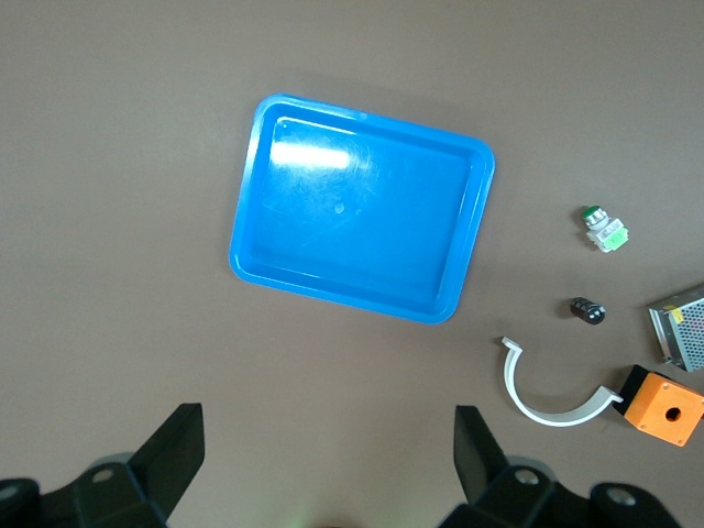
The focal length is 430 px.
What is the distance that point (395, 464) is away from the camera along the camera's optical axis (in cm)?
68.2

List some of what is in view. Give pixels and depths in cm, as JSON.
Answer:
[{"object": "blue tray", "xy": [358, 220], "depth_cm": 61.8}]

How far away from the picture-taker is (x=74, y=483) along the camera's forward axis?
0.102 m

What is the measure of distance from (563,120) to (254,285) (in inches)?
19.65

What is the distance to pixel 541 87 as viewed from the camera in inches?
22.81

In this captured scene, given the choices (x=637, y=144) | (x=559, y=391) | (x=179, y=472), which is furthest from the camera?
(x=559, y=391)

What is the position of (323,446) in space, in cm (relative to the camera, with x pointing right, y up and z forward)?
(-5.1, -28.4, 68.1)

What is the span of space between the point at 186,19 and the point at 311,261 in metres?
0.375

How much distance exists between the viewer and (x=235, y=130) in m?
0.603

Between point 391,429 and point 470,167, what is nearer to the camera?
point 470,167

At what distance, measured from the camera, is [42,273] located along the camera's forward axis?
647 mm

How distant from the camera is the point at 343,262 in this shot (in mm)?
629

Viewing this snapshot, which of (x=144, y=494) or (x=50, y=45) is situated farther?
(x=50, y=45)

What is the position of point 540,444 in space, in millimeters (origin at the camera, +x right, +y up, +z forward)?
(292, -278, 668)

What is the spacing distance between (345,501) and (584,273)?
1.704 feet

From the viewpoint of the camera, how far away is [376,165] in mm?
604

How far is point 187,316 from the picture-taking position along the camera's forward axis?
0.651m

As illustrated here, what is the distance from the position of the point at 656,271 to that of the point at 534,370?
0.227 meters
